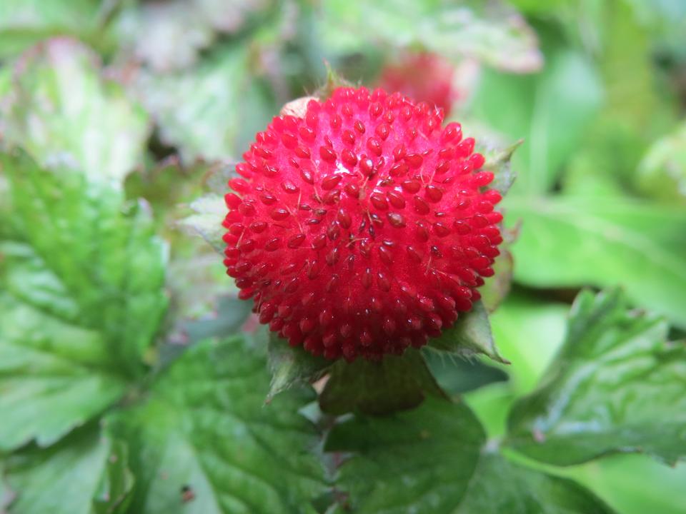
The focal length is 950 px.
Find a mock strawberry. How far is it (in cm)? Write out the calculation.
Location: (361, 224)
Endpoints: (231, 275), (490, 173)
Apparent size = √((490 − 231)² + (275 − 173)²) = 278 px
Real size ≈ 1.2 cm
Depth = focal length × real size / apparent size = 950 × 1.2 / 278 = 4.1 cm
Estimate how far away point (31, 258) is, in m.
0.05
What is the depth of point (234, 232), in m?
0.04
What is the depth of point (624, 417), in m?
0.05
